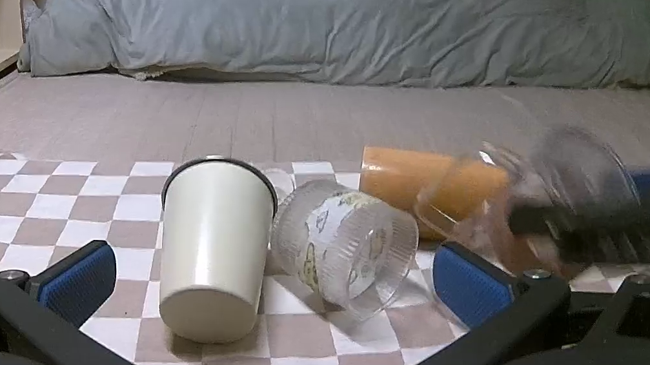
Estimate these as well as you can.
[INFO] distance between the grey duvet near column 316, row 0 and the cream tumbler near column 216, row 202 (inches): 33.0
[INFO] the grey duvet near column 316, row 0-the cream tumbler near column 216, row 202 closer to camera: cream tumbler
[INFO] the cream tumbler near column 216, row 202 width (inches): 2.6
